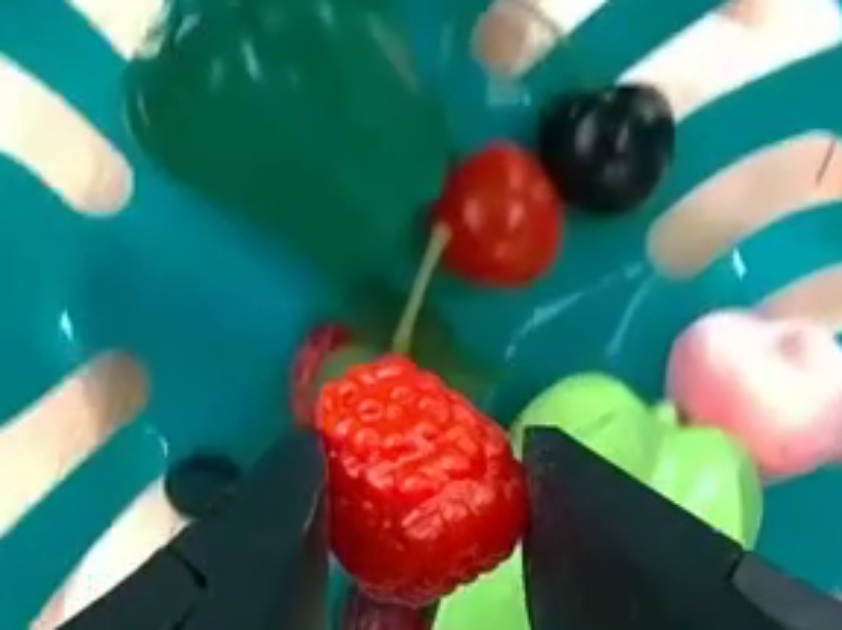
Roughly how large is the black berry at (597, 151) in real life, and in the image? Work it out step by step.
Physical span ≈ 2.4 cm
Edges: (538, 157), (673, 145)
Span in pixels = √((673 − 538)² + (157 − 145)²) = 136 px
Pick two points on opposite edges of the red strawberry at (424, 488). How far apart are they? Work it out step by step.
Physical span ≈ 2.7 cm
Edges: (408, 362), (438, 597)
Span in pixels = √((438 − 408)² + (597 − 362)²) = 237 px
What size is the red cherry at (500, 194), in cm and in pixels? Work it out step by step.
Physical span ≈ 2.6 cm
Edges: (500, 142), (500, 285)
Span in pixels = 285 − 142 = 143 px
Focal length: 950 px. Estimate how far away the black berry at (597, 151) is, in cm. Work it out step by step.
Depth = focal length × physical span / span in pixels = 950 × 2.4 / 136 = 16.8 cm
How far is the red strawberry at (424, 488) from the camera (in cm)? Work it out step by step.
Depth = focal length × physical span / span in pixels = 950 × 2.7 / 237 = 10.8 cm
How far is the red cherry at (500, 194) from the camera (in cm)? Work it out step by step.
Depth = focal length × physical span / span in pixels = 950 × 2.6 / 143 = 17.3 cm
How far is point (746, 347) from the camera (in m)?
0.172
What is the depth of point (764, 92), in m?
0.158
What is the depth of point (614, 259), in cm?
18.6
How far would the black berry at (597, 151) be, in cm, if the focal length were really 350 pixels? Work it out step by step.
Depth = focal length × physical span / span in pixels = 350 × 2.4 / 136 = 6.2 cm
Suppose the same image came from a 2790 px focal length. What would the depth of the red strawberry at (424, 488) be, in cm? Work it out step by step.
Depth = focal length × physical span / span in pixels = 2790 × 2.7 / 237 = 31.8 cm
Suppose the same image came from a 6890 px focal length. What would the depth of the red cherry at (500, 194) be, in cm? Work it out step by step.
Depth = focal length × physical span / span in pixels = 6890 × 2.6 / 143 = 125.3 cm
